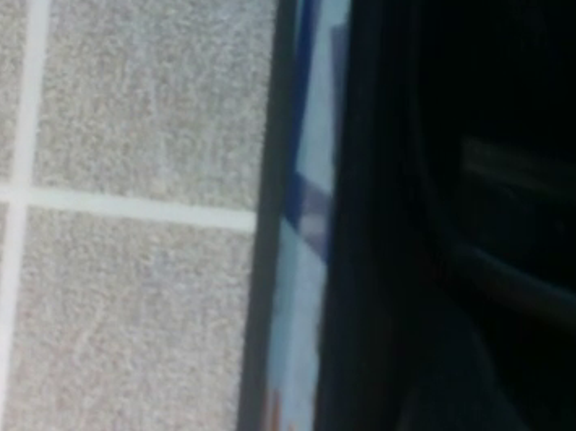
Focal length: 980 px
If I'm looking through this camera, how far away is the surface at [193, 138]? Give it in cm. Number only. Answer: 14.0
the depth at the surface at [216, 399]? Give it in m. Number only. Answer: 0.146
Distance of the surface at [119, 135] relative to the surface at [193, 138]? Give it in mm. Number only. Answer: 11
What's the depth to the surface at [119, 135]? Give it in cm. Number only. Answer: 13.8
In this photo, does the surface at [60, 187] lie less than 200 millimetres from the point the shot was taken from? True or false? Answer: true
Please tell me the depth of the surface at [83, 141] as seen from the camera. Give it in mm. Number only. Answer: 138
